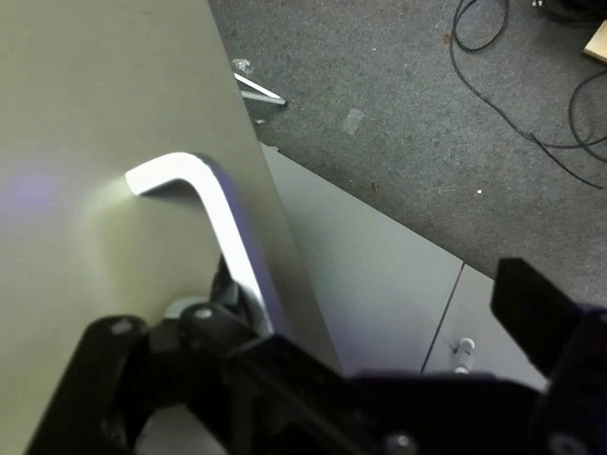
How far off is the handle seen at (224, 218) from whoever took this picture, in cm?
14.6 cm
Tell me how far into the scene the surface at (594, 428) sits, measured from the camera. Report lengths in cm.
7.6 cm
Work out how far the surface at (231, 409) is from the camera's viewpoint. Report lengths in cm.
10.0 cm
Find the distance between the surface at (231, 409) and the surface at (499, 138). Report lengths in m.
1.207 m
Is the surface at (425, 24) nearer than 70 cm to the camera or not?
No
